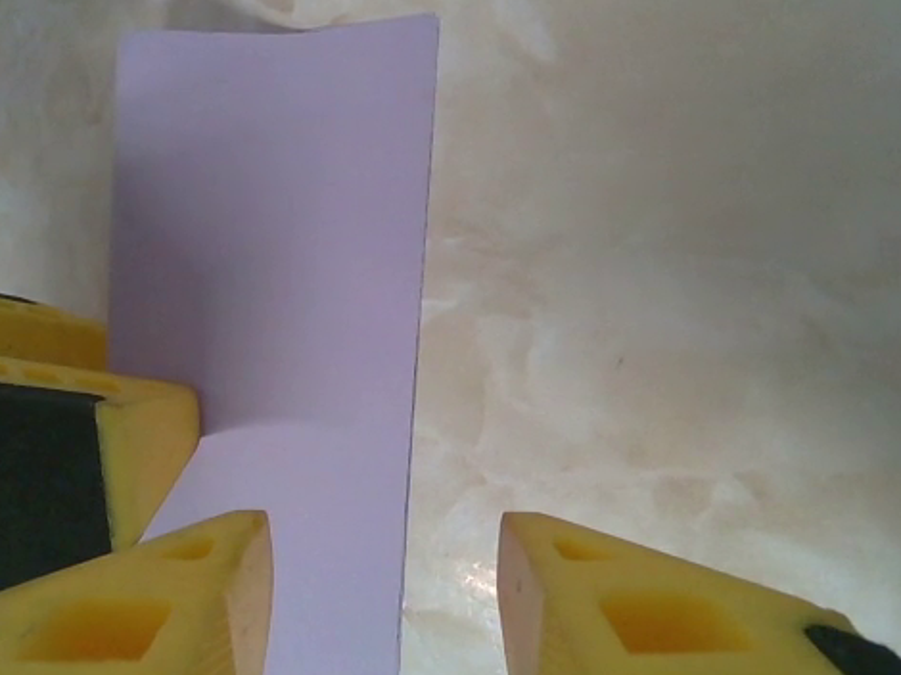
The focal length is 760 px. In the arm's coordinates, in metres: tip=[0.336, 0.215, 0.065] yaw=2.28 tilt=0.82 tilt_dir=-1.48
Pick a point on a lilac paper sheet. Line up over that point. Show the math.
Lilac paper sheet: pixel (273, 179)
Where the gripper would land: (583, 460)
Gap right in the image ≈ -0.078 m
Gap up in the image ≈ 0.055 m
Image right, in the arm's axes = (cos(yaw), sin(yaw)) = (cos(2.28), sin(2.28)) = (-0.651, 0.759)
Image up, in the arm's axes = (-sin(yaw), cos(yaw)) = (-0.759, -0.651)
Move = gap right × image right + gap up × image up = -0.078 × (-0.651, 0.759) + 0.055 × (-0.759, -0.651) = (0.009, -0.095) m
New position = tip + move = (0.336, 0.215) + (0.009, -0.095) = (0.345, 0.120) m
Length of the move = √(0.009² + (-0.095)²) = 0.095 m
Lined up already (within 0.02 m)? 0.095 ≥ 0.02, so no
